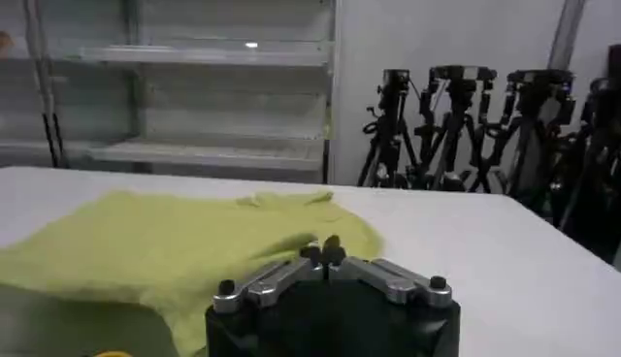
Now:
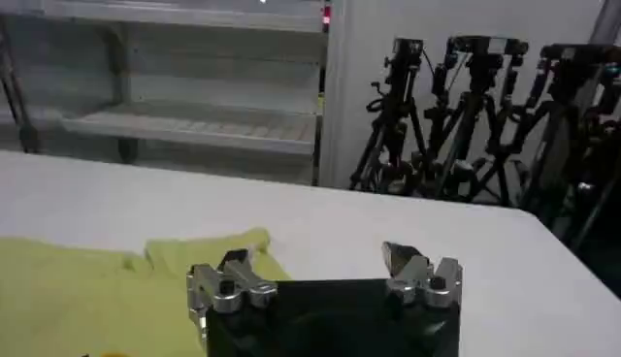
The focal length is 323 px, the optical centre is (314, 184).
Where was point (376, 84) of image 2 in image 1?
[371, 109]
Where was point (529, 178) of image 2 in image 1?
[509, 183]
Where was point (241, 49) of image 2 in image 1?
[248, 84]
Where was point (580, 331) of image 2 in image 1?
[546, 261]
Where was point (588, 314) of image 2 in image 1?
[552, 253]
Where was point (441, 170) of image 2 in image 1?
[433, 181]
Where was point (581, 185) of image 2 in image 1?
[553, 185]
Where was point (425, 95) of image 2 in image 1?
[414, 116]
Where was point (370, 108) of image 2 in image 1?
[366, 130]
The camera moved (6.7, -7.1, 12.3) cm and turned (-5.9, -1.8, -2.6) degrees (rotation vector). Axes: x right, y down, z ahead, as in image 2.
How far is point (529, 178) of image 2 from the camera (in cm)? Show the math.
In image 1: (509, 183)
Lens distortion: small
Corrected for the turn = (509, 183) rotated by (5.9, 1.8, 2.6) degrees = (525, 159)
Disparity in y = 159 − 178 = -19 px
Pixels from centre = 159 − 184 = -25 px
Depth = (focal length × move down − pixels from centre × move ahead) ÷ disparity = (323 × (-7.1) − (-25) × 12.3) ÷ (-19) = (-2293.3 − (-307.5)) ÷ (-19) = -1985.8 ÷ (-19) = 104.5 cm
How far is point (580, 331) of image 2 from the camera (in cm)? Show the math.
In image 1: (546, 261)
Lens distortion: small
Corrected for the turn = (546, 261) rotated by (5.9, 1.8, 2.6) degrees = (554, 239)
Disparity in y = 239 − 331 = -92 px
Pixels from centre = 239 − 184 = 55 px
Depth = (focal length × move down − pixels from centre × move ahead) ÷ disparity = (323 × (-7.1) − 55 × 12.3) ÷ (-92) = (-2293.3 − 676.5) ÷ (-92) = -2969.8 ÷ (-92) = 32.3 cm
